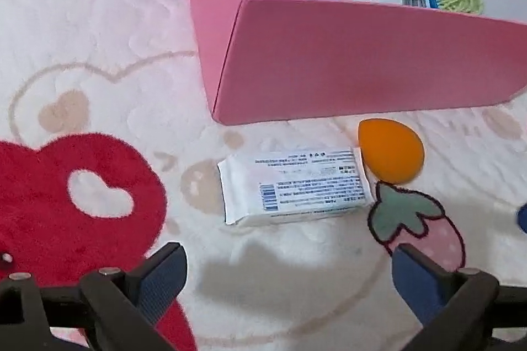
On a slide of this picture viewed from its reverse side, which way from the white packet near (296, 185) is the orange egg-shaped sponge, right or left? Format: JSON
Answer: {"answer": "left"}
If you tore the picture into two strips with a vertical tear separating the orange egg-shaped sponge from the white packet near (296, 185), which strip would the orange egg-shaped sponge be on, the left or right strip? Format: JSON
Answer: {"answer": "right"}
